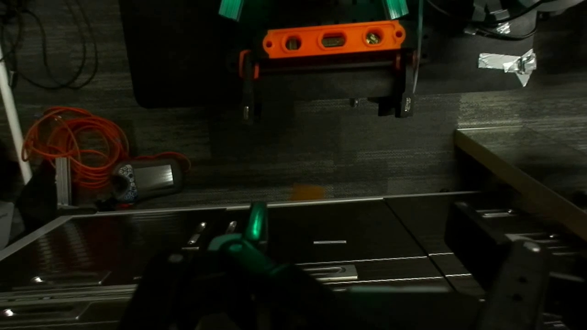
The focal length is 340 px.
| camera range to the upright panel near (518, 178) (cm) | 98.3 |
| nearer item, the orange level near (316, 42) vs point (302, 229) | orange level near (316, 42) |
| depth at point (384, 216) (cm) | 108.2 |
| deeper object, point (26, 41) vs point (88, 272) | point (26, 41) |
